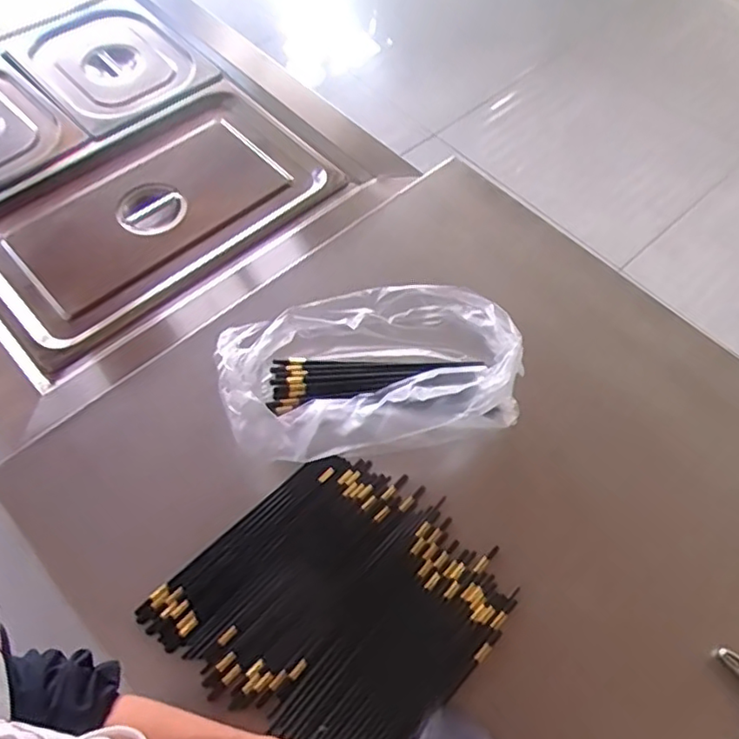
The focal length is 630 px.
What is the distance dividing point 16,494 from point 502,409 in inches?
22.33

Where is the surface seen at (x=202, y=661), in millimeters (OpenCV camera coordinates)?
(-165, 288, 626)

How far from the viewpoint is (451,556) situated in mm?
684

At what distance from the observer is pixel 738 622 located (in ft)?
2.94

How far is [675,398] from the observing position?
0.88 meters

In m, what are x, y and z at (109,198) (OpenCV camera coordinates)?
(-0.401, -0.263, 0.975)

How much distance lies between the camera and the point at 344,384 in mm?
785

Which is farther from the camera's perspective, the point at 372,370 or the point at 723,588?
the point at 723,588

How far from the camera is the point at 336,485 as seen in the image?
0.72 m

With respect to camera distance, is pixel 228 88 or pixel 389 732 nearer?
pixel 389 732

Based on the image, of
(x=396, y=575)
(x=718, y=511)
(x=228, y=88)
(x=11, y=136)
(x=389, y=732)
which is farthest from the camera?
(x=228, y=88)

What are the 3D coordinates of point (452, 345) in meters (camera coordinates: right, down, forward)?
(0.106, -0.030, 0.806)

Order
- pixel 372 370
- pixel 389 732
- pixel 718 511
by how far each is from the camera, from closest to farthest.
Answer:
pixel 389 732, pixel 372 370, pixel 718 511

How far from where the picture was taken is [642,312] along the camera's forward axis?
839 mm

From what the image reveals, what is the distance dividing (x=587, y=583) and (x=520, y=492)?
0.18m

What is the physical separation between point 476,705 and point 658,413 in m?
0.48

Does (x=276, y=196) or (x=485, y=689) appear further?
(x=276, y=196)

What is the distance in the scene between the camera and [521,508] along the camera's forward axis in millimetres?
908

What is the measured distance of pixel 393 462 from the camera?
0.74 metres

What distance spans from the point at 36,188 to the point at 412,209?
1.918 feet

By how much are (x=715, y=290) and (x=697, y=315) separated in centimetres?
9.9

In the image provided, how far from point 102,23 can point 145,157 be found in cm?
53.0
